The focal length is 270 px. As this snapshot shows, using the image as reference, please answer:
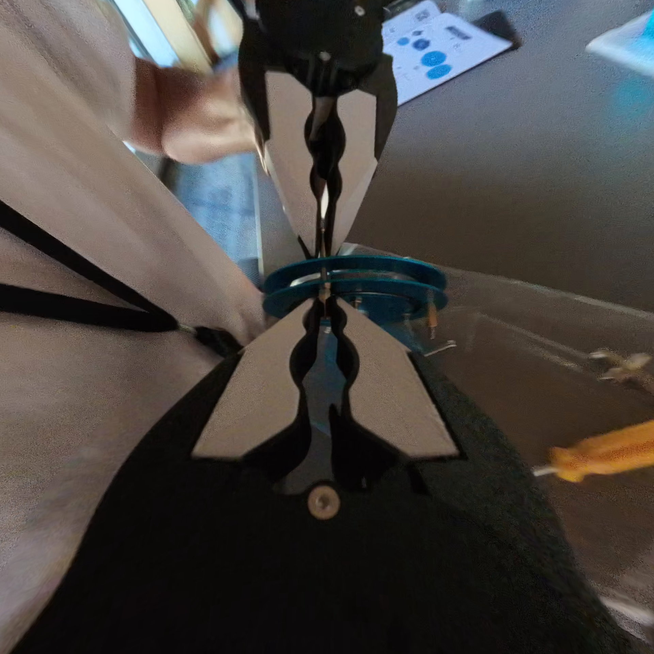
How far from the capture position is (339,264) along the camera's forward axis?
13.5 centimetres

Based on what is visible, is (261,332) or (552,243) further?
(261,332)

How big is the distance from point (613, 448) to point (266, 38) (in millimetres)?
287

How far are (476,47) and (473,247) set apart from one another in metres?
0.362

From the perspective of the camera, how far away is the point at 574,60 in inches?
12.33

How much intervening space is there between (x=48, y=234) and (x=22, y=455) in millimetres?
112

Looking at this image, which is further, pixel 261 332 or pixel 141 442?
pixel 261 332

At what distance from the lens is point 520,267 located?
22.2cm

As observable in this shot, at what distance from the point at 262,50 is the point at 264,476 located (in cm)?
20.0

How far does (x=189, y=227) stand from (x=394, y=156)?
0.851ft

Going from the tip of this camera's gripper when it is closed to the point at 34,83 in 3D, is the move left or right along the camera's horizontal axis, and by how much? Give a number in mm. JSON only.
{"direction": "left", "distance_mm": 179}

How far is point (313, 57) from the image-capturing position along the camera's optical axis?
150 mm

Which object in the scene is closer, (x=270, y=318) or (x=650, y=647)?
(x=650, y=647)

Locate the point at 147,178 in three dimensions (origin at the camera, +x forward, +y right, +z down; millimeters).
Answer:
(231, -151, -125)

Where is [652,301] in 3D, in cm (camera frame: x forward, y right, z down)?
(18.3, 21.7, -1.7)

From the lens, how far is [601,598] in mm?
134

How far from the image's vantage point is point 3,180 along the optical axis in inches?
5.63

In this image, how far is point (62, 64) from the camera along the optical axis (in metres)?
0.198

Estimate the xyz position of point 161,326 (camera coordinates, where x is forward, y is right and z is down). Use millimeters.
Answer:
(197, -118, 0)

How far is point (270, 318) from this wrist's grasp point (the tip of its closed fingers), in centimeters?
14.2

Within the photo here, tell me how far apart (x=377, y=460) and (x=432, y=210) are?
27.9 cm

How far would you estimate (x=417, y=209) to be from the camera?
28.9 cm

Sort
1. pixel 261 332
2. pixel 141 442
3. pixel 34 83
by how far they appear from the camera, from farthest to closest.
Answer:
pixel 261 332
pixel 34 83
pixel 141 442

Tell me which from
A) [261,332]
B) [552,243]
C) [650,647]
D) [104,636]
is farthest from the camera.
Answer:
[261,332]

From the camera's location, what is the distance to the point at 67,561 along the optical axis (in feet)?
0.417

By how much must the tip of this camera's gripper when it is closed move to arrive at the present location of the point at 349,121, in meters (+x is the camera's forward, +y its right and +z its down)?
(0.000, 0.014, -0.099)

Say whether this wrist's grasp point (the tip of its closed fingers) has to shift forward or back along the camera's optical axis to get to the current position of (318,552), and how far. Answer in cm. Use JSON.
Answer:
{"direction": "back", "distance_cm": 10.7}
